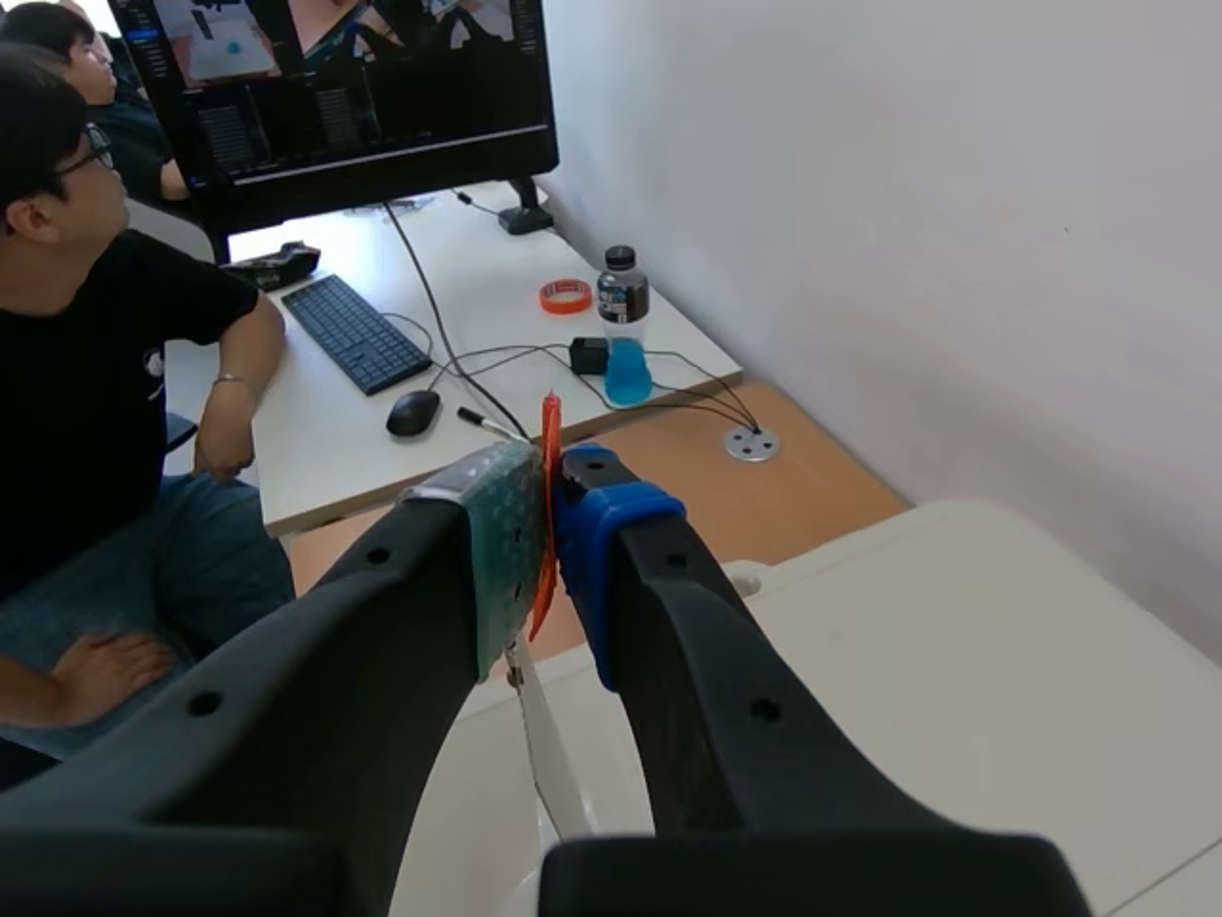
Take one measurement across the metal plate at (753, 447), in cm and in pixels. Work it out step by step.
Physical span ≈ 7.4 cm
Opposite edges: (724, 442), (779, 447)
Span in pixels = √((779 − 724)² + (447 − 442)²) = 55 px
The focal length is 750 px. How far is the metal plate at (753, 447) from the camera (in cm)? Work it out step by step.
Depth = focal length × physical span ÷ span in pixels = 750 × 7.4 ÷ 55 = 100.9 cm
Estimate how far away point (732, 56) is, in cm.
94.3
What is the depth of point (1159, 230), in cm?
54.7
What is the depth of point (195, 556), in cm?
114.3
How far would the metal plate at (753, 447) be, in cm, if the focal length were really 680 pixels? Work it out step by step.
Depth = focal length × physical span ÷ span in pixels = 680 × 7.4 ÷ 55 = 91.5 cm
